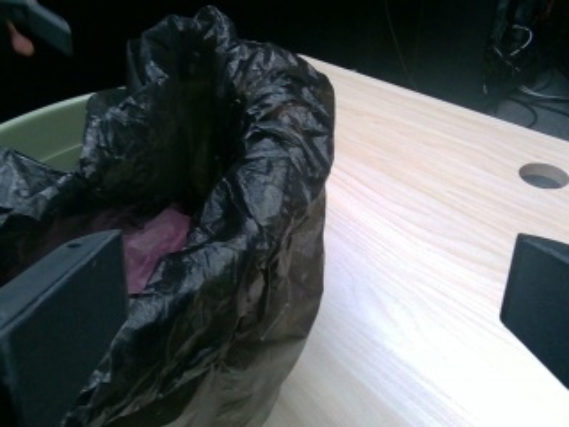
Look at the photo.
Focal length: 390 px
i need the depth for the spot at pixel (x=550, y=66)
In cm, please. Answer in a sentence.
The camera sees the spot at pixel (x=550, y=66) at a depth of 171.1 cm.
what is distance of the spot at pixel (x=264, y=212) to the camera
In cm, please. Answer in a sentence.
The distance between the lens and the spot at pixel (x=264, y=212) is 15.2 cm.
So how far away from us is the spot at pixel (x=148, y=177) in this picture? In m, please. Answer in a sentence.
The z-distance from the camera to the spot at pixel (x=148, y=177) is 0.264 m.
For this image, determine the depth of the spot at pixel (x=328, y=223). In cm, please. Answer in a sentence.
The camera sees the spot at pixel (x=328, y=223) at a depth of 42.4 cm.
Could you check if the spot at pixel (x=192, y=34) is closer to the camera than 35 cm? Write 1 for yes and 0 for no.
1
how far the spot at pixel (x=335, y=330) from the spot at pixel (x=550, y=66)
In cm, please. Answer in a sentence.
The spot at pixel (x=335, y=330) and the spot at pixel (x=550, y=66) are 192.8 cm apart.
